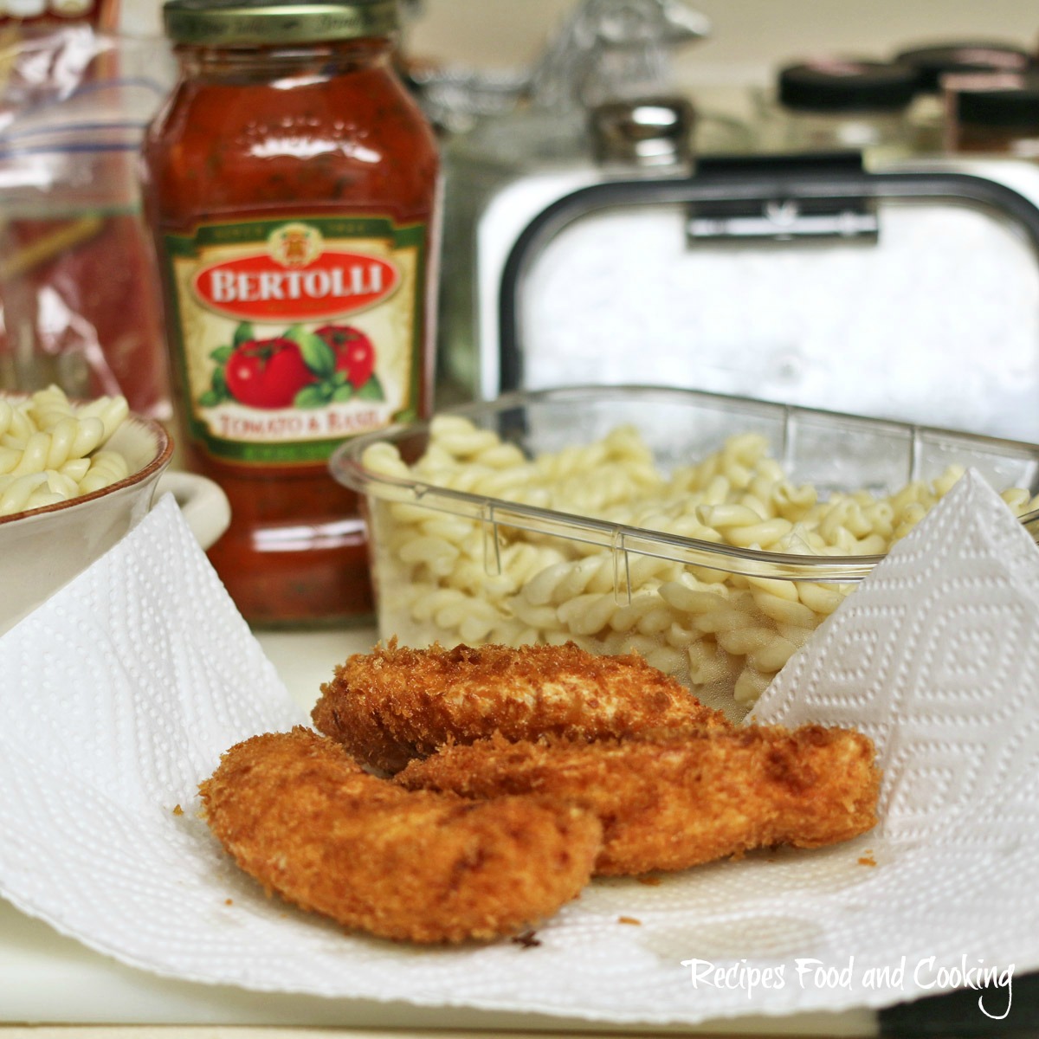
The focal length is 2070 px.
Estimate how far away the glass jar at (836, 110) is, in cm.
77.6
